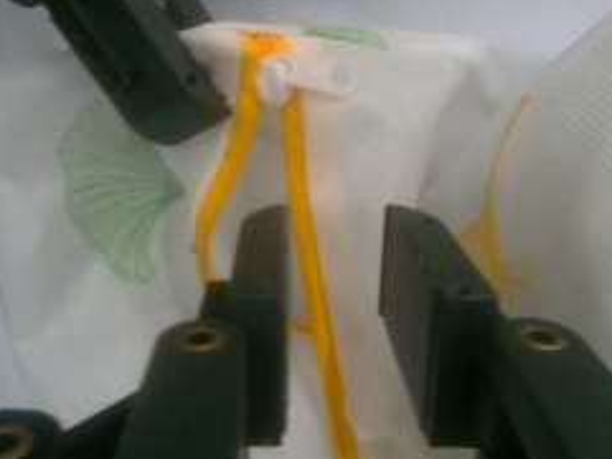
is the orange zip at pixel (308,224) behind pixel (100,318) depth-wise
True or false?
False.
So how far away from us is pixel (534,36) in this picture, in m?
Around 0.226 metres.
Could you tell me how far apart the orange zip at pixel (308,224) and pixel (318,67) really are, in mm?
Close to 32 millimetres.
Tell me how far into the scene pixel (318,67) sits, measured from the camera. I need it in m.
It's 0.103 metres away.
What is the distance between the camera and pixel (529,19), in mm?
It's 231 millimetres away.
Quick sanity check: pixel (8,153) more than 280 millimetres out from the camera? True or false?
False.
